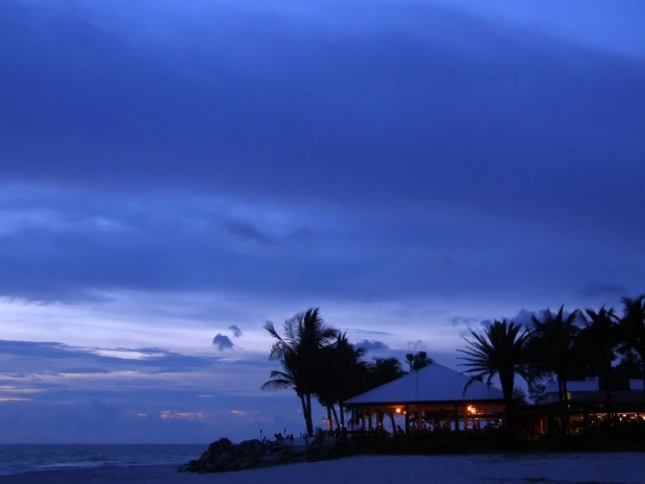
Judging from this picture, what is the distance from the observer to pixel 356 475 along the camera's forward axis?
22.3 metres

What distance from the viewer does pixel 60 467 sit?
5924 cm

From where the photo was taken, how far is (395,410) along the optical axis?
36.9 m

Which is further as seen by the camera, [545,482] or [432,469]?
[432,469]

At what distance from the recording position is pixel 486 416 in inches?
1521

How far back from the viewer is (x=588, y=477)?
57.6 ft

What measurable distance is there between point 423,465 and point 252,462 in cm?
1306

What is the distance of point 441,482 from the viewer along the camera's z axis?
18.4 m

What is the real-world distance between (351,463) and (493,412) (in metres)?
13.4

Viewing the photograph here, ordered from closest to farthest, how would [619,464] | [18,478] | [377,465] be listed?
[619,464]
[377,465]
[18,478]

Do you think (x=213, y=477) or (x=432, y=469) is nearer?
(x=432, y=469)

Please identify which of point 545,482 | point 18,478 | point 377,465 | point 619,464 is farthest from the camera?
point 18,478

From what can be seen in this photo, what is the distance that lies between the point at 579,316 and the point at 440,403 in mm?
7417

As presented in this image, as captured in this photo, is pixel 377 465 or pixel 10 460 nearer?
pixel 377 465

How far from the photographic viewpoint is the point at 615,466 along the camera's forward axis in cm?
1992

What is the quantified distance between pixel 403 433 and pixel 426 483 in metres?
17.0

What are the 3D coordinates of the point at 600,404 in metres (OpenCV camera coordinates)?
(13.04, 7.60, 37.40)

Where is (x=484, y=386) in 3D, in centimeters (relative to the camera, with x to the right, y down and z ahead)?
(712, 637, 3521)

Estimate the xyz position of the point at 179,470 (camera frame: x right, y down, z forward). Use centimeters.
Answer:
(-734, 1177, 4123)

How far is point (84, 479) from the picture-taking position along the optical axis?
3687 centimetres

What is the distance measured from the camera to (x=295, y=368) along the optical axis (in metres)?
41.4

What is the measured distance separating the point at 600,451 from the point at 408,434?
8746mm

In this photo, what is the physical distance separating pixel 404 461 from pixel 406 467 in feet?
9.63
